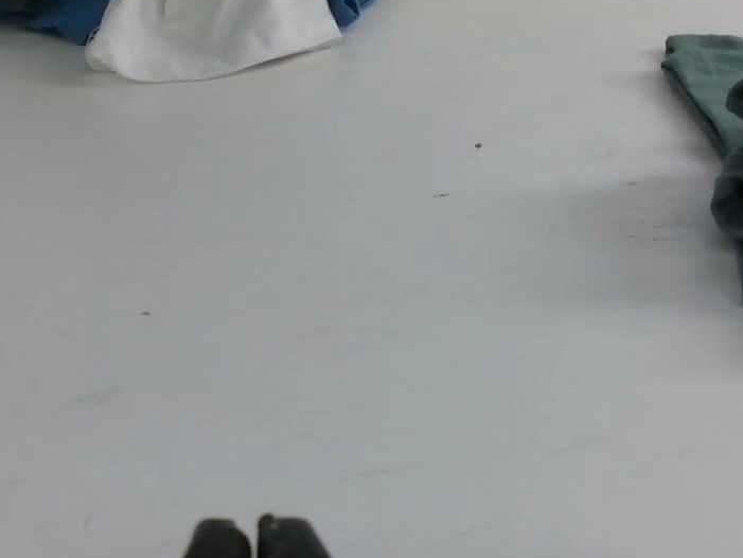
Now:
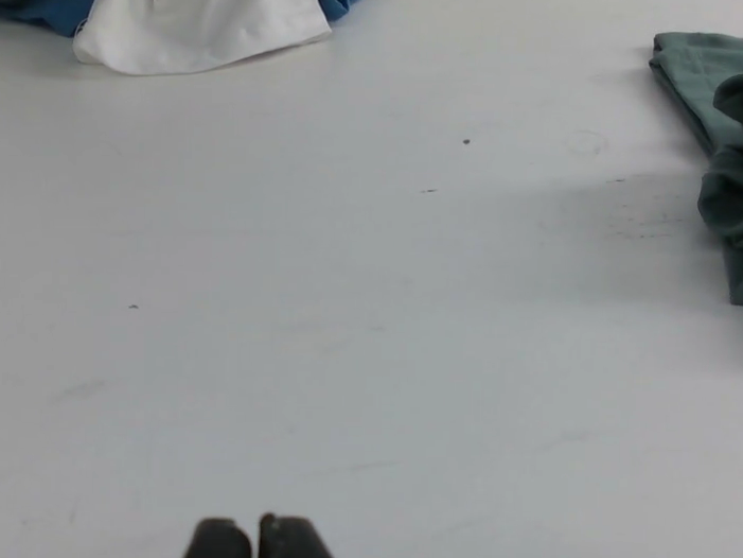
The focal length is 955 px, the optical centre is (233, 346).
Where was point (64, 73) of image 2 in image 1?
[77, 81]
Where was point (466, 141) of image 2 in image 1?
[477, 145]
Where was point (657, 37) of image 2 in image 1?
[669, 39]
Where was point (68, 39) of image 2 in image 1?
[80, 48]
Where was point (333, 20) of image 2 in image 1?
[344, 26]
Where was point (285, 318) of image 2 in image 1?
[295, 324]
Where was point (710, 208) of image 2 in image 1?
[723, 211]
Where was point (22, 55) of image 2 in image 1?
[35, 64]
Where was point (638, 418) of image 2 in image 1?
[650, 422]
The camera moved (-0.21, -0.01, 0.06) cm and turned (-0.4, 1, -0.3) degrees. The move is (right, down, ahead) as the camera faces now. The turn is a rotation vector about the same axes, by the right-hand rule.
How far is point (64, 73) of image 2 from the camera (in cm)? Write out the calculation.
In image 1: (77, 81)
Lens distortion: small
Corrected for the turn = (77, 81) rotated by (0.4, -1, 0.3) degrees = (61, 72)
Disparity in x = 61 - 64 = -3 px, too small to triangulate
Depth ~ 55.1 cm
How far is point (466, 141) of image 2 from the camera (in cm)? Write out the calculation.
In image 1: (477, 145)
Lens distortion: small
Corrected for the turn = (477, 145) rotated by (0.4, -1, 0.3) degrees = (461, 140)
Disparity in x = 461 - 466 = -5 px, too small to triangulate
Depth ~ 45.3 cm
